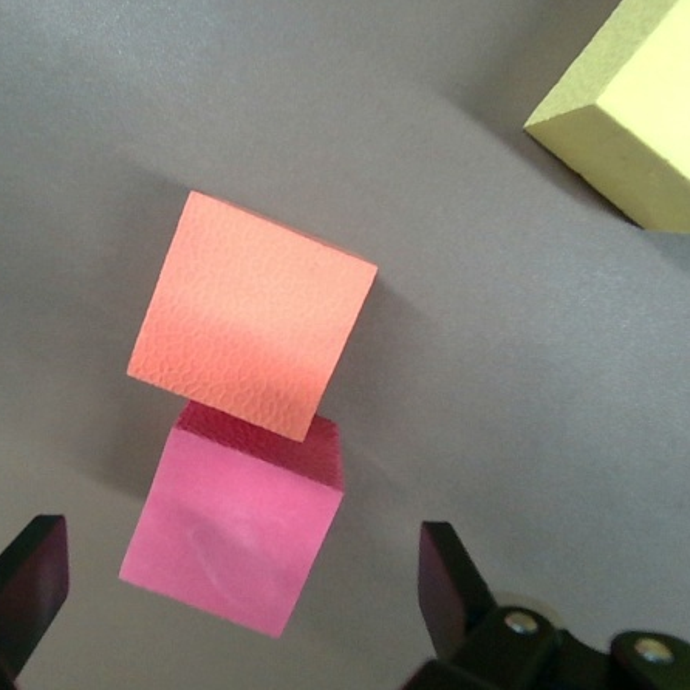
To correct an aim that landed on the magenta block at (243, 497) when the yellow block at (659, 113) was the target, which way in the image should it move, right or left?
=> Right.
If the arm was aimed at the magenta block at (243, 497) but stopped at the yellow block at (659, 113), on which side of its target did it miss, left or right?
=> Right.
